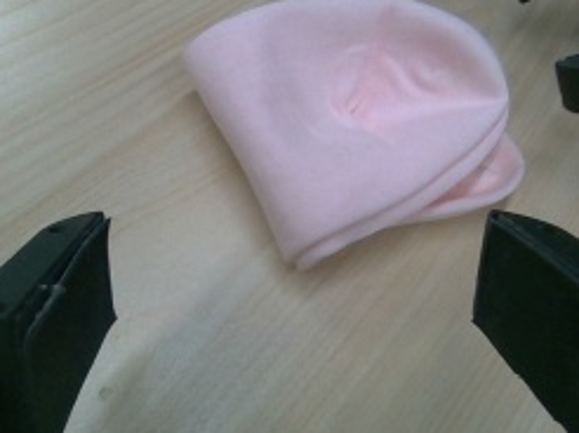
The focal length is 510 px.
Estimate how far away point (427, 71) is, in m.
0.172
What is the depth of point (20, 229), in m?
0.153
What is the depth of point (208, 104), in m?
0.167
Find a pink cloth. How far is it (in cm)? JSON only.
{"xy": [351, 83], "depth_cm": 17.4}
